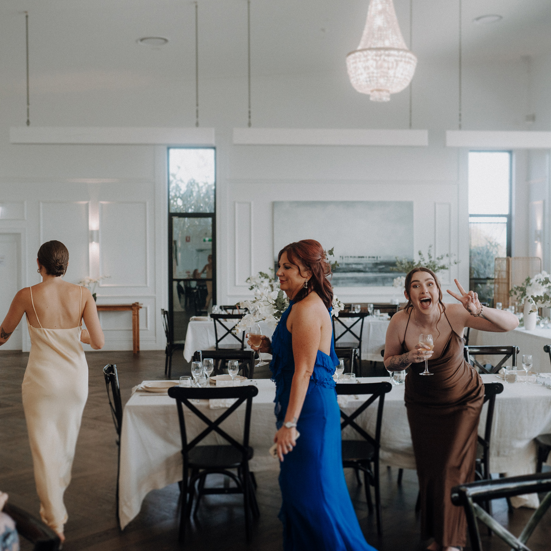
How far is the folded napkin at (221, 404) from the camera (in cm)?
373.6
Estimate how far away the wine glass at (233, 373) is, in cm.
410.9
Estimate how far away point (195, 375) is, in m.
4.000
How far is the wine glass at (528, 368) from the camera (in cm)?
419.5
